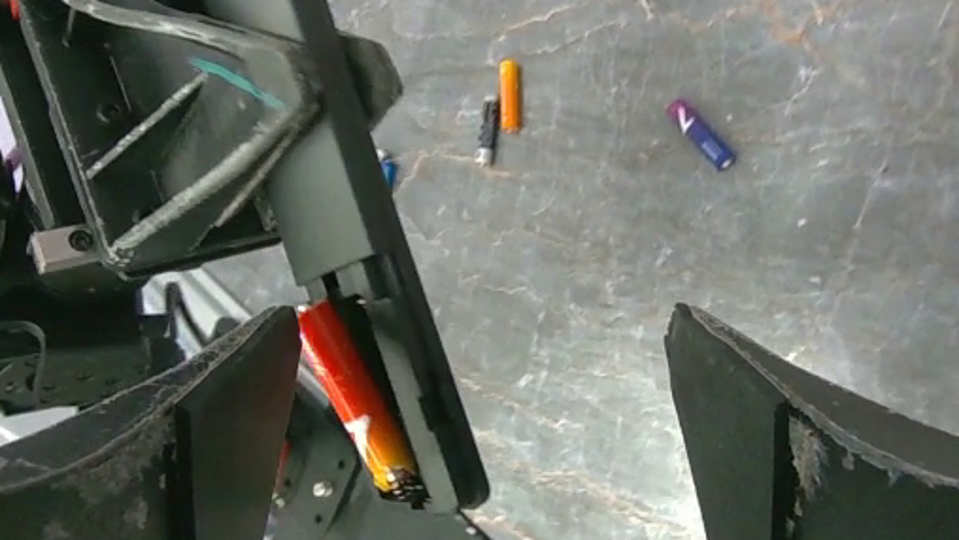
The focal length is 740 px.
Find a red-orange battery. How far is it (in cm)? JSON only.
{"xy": [329, 350], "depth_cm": 15.8}
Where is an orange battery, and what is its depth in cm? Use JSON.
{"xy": [508, 70], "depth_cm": 43.8}
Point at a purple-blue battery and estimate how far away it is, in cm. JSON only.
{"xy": [680, 110], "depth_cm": 36.1}
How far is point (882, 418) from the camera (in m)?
0.090
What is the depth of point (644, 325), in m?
0.364
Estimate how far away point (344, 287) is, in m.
0.157
